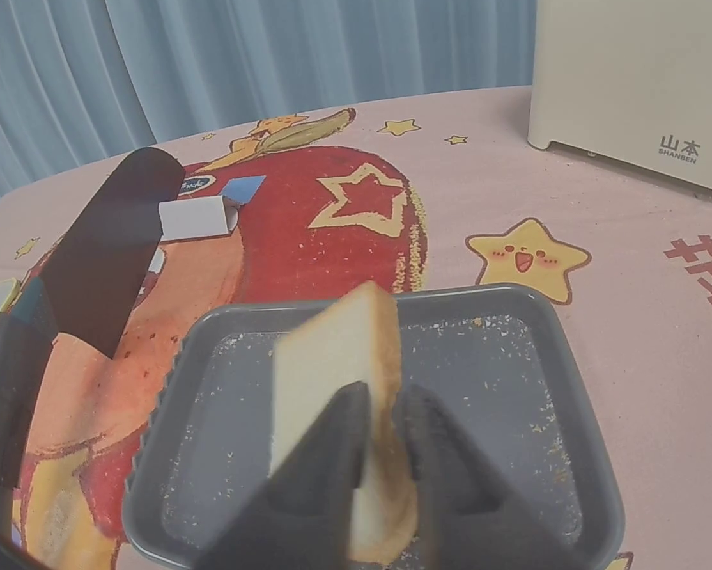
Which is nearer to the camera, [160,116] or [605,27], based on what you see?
[605,27]

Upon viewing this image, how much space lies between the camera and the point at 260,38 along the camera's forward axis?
27.79 inches

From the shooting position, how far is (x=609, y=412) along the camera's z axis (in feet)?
0.325

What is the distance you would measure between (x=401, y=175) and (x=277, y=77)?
77.2cm

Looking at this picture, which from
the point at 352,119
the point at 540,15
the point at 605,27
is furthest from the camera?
the point at 352,119

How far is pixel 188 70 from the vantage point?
78.0cm

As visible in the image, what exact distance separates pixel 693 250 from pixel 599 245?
0.057 m

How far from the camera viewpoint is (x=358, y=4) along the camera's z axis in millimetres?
626

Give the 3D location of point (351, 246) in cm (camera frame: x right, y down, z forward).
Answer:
(-0.2, -2.2, 19.0)

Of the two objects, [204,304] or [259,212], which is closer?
[204,304]

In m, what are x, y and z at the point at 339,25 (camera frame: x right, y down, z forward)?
(-0.054, -0.635, 0.666)

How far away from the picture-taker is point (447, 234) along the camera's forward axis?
0.593ft

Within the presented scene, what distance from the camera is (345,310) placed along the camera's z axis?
0.356 ft

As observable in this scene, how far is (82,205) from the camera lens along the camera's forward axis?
13.32 inches

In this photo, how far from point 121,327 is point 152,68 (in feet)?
3.205

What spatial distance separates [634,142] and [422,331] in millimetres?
191

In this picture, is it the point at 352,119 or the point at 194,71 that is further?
the point at 194,71

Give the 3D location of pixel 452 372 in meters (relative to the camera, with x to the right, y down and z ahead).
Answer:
(0.035, 0.033, 0.123)

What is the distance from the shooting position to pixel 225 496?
104 mm

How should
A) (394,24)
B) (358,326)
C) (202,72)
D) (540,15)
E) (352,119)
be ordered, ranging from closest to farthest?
(358,326) < (540,15) < (352,119) < (394,24) < (202,72)

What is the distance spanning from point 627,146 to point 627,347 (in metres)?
0.147

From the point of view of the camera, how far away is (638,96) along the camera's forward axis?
140 millimetres

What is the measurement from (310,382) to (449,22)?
0.901 meters
